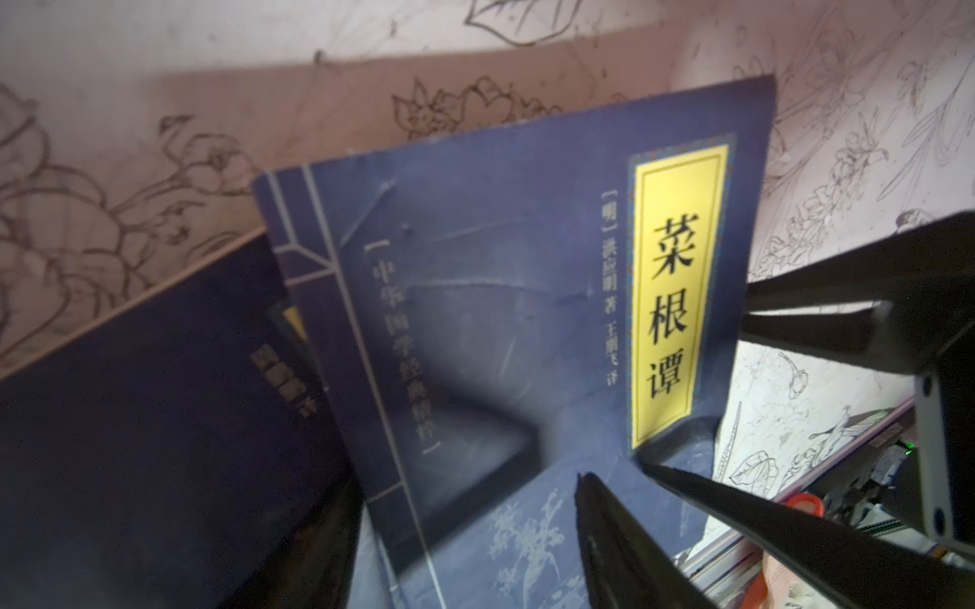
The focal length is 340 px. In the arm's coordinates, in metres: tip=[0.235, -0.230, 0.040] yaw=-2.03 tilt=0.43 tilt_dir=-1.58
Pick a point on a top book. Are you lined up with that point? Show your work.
Top book: at (512, 269)
Going straight down, the gripper lands at: (465, 495)
Gap right in the image ≈ 0.011 m
Gap up in the image ≈ 0.058 m
Image right, in the arm's axes = (cos(yaw), sin(yaw)) = (cos(-2.03), sin(-2.03)) = (-0.443, -0.896)
Image up, in the arm's axes = (-sin(yaw), cos(yaw)) = (0.896, -0.443)
Move = gap right × image right + gap up × image up = 0.011 × (-0.443, -0.896) + 0.058 × (0.896, -0.443) = (0.047, -0.036) m
New position = tip + move = (0.235, -0.230) + (0.047, -0.036) = (0.282, -0.266) m
Distance to move = √(0.047² + (-0.036)²) = 0.059 m
Lined up (within 0.02 m)? 0.059 ≥ 0.02, so no
